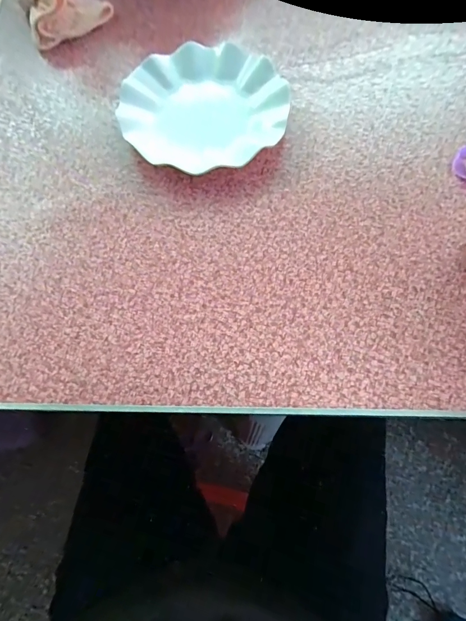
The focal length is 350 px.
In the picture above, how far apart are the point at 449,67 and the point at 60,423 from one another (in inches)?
45.91

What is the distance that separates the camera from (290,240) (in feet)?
1.145

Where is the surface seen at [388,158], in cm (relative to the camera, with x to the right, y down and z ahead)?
(16.8, -16.3, 38.1)

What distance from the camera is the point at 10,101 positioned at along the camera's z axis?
422 mm

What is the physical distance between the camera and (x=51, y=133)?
15.93 inches

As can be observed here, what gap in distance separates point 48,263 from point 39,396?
0.422 feet

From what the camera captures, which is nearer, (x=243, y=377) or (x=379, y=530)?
(x=243, y=377)

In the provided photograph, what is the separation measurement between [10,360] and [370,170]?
39.9 centimetres

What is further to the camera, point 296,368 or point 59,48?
point 59,48

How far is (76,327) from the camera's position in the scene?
32.3 cm

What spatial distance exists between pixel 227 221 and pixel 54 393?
22.5 cm

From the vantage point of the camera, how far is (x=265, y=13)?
471 millimetres

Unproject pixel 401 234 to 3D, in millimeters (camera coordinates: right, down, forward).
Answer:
(166, -75, 349)

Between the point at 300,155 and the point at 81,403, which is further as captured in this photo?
the point at 300,155

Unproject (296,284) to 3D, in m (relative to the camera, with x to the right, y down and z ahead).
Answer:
(0.059, -0.024, 0.332)

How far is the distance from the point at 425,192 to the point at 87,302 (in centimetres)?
35.5

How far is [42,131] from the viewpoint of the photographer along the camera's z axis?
406 mm

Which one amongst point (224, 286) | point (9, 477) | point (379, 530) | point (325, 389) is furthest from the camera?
point (9, 477)

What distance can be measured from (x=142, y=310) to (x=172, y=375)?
6.9 cm

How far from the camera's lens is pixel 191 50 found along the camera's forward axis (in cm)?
41.3

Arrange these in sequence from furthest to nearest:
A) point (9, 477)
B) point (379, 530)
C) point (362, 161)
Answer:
point (9, 477), point (379, 530), point (362, 161)

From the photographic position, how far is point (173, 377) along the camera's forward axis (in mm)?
303

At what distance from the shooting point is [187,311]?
12.80 inches
